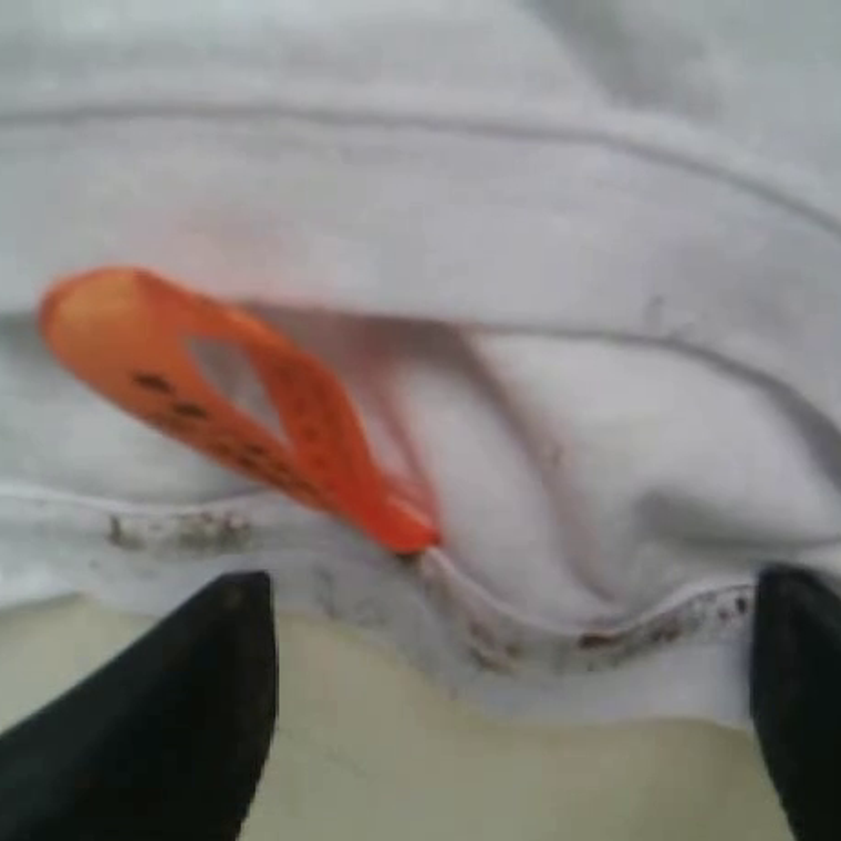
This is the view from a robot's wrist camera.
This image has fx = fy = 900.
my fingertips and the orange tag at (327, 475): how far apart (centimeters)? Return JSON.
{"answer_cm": 4.7}

